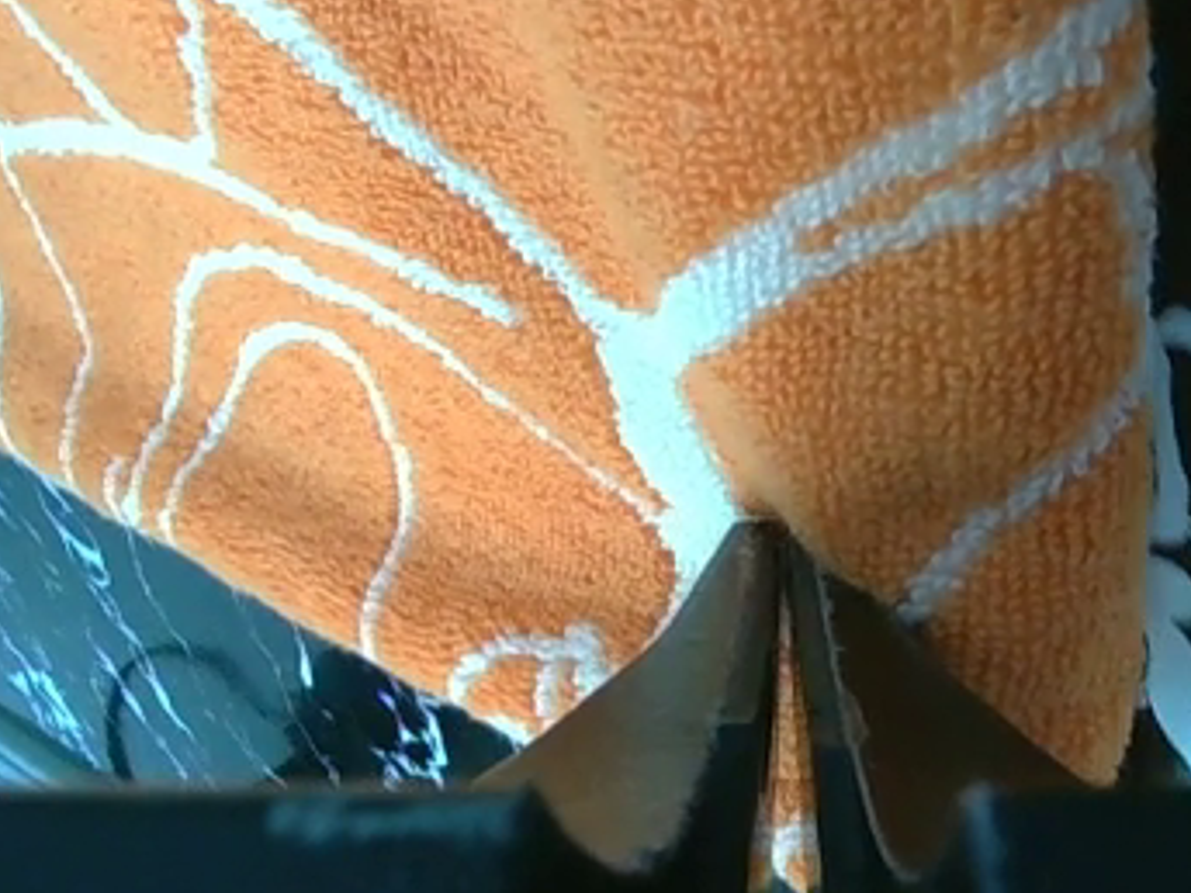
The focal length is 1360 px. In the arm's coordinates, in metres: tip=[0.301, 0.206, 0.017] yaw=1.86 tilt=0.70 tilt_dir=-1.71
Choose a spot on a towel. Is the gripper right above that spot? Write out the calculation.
Towel: at (451, 53)
Where the gripper would land: (835, 508)
Gap right in the image ≈ -0.036 m
Gap up in the image ≈ 0.052 m
Image right, in the arm's axes = (cos(yaw), sin(yaw)) = (cos(1.86), sin(1.86)) = (-0.285, 0.958)
Image up, in the arm's axes = (-sin(yaw), cos(yaw)) = (-0.958, -0.285)
Move = gap right · image right + gap up · image up = -0.036 · (-0.285, 0.958) + 0.052 · (-0.958, -0.285) = (-0.040, -0.049) m
Target = tip + move = (0.301, 0.206) + (-0.040, -0.049) = (0.261, 0.157) m
Length of the move = √((-0.040)² + (-0.049)²) = 0.063 m
Lined up (within 0.02 m)? 0.063 ≥ 0.02, so no
